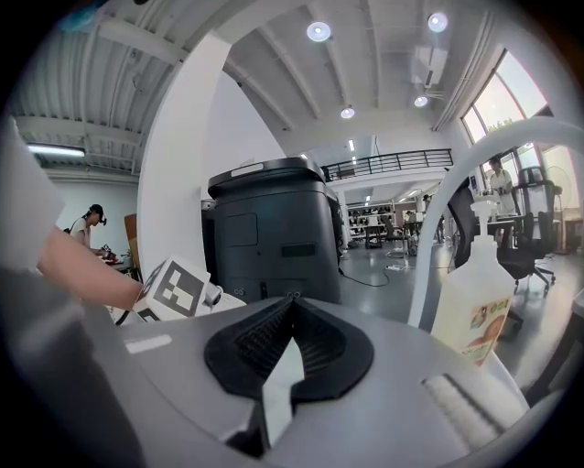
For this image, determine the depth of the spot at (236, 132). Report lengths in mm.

1742mm

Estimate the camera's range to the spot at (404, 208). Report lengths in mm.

4428mm

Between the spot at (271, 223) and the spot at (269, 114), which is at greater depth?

the spot at (269, 114)

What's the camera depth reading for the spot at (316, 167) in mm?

474mm

